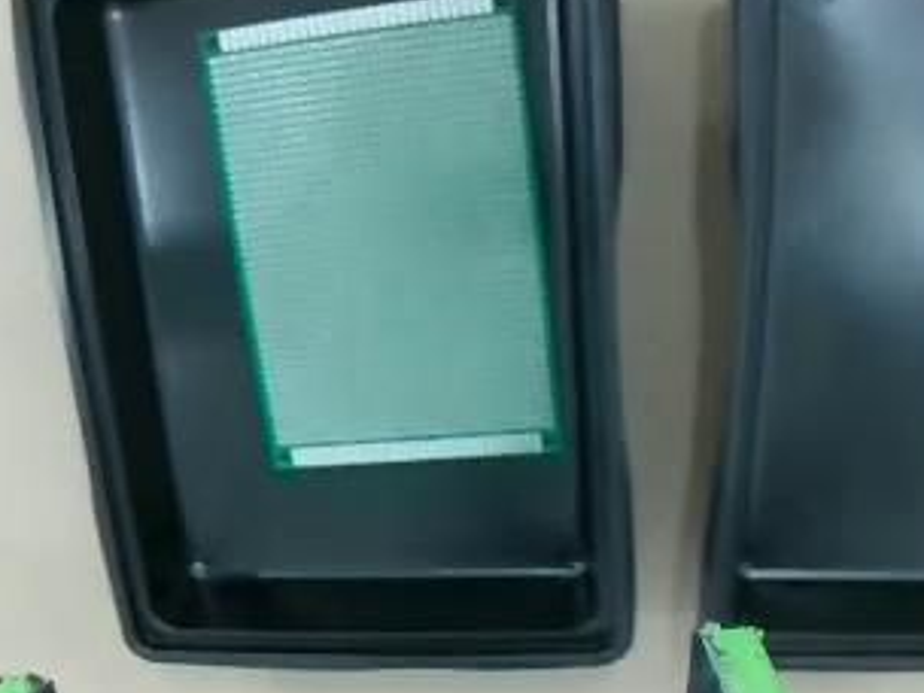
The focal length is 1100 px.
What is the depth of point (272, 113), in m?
0.269
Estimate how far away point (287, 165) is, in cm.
27.3
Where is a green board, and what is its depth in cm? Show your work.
Pixel: (378, 162)
Opposite edges: (356, 9), (415, 461)
Size in pixels = √((415 − 356)² + (461 − 9)²) = 456 px
Real size ≈ 11.8 cm
Distance = focal length × real size / size in pixels = 1100 × 11.8 / 456 = 28.5 cm
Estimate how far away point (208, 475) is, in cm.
30.5
